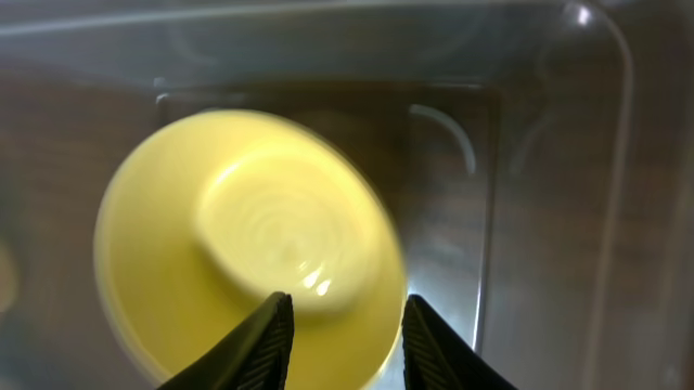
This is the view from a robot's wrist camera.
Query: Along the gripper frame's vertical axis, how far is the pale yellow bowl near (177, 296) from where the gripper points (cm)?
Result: It's 2.5 centimetres down.
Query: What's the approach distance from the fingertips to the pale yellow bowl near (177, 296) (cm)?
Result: Estimated 3.9 centimetres.
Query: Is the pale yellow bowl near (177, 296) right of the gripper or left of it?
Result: I'm going with left.
